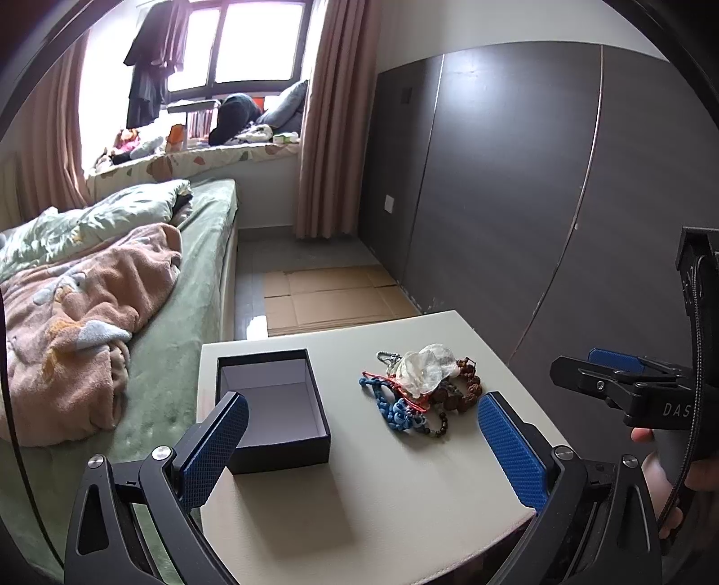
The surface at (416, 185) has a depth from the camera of 1.15 m.
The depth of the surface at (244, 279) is 1.32 m.
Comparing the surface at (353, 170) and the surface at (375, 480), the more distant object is the surface at (353, 170).
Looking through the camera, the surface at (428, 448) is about 0.28 m away.
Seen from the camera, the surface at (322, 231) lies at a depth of 1.68 m.
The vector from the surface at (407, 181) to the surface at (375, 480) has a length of 1.27 m.
